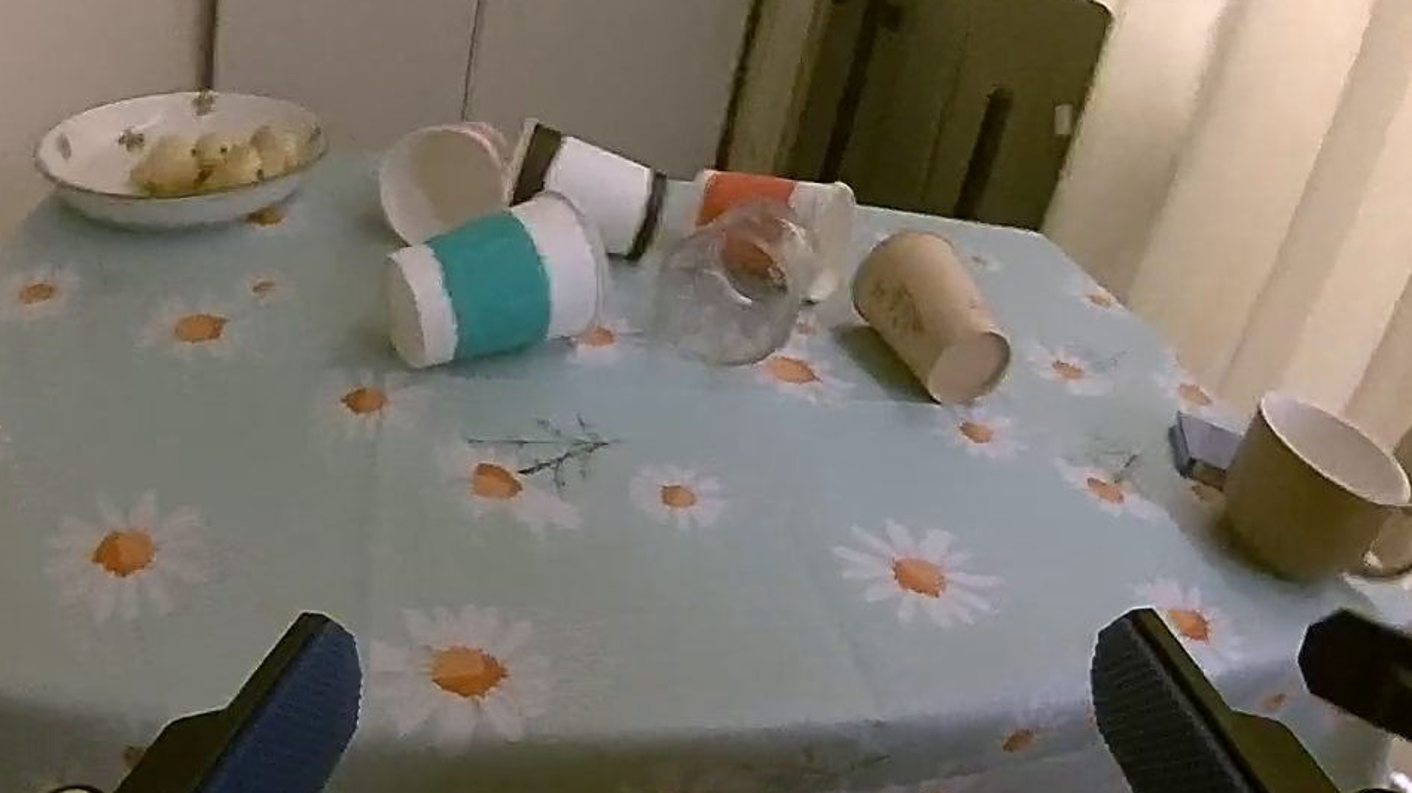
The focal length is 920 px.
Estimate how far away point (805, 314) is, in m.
0.549
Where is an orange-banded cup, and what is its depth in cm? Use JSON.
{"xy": [799, 201], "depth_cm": 53.0}
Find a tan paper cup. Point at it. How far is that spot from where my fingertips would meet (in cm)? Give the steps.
Where the fingertips would meet: pixel (730, 608), depth ~ 13.1 cm
Tan paper cup: pixel (930, 319), depth ~ 48.0 cm
Forward = object depth - fingertip depth = 48.0 - 13.1 = 34.9 cm
Right of the fingertips ~ 10.5 cm
Down from the fingertips ~ -6.1 cm
Straight-line distance = sqrt(forward**2 + right**2 + down**2) = sqrt(34.9**2 + 10.5**2 + (-6.1)**2) = 37.0 cm
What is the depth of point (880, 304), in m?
0.511
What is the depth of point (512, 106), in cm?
165.8
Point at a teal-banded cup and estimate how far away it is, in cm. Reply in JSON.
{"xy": [499, 299], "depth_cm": 39.9}
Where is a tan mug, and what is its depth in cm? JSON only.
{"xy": [1310, 490], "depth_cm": 38.1}
